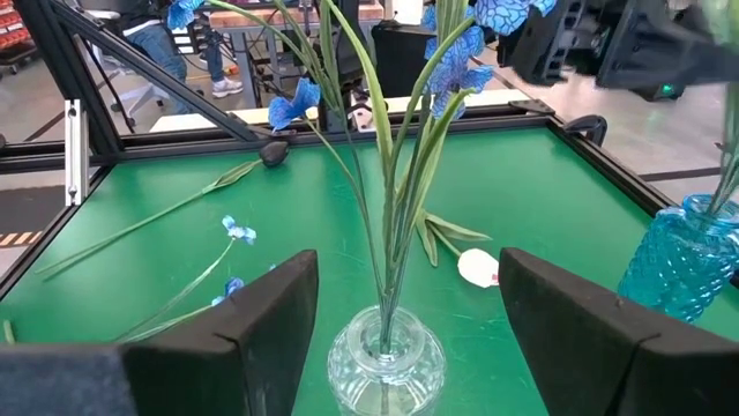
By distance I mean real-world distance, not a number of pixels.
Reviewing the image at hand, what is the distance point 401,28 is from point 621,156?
1.551 meters

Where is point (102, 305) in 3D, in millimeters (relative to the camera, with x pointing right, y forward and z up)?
(-260, 363, -96)

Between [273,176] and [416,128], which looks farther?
[416,128]

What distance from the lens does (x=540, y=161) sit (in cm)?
55.3

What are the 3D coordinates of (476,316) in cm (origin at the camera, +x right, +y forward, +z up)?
(9.9, 34.1, -9.9)

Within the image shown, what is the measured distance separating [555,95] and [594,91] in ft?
1.090

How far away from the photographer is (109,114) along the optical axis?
22.32 inches

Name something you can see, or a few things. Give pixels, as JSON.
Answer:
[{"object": "clear glass vase", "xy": [383, 361]}]

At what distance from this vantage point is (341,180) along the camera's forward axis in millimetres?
526

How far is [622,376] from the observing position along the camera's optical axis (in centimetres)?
6.1

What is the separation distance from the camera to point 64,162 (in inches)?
22.85

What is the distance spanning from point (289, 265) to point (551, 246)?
38.8cm

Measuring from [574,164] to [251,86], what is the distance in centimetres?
165.9

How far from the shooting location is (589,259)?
0.392 meters

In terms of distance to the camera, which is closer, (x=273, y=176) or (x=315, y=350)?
(x=315, y=350)

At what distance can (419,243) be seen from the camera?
420mm

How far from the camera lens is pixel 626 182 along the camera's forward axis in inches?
18.95

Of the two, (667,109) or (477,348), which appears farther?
(667,109)
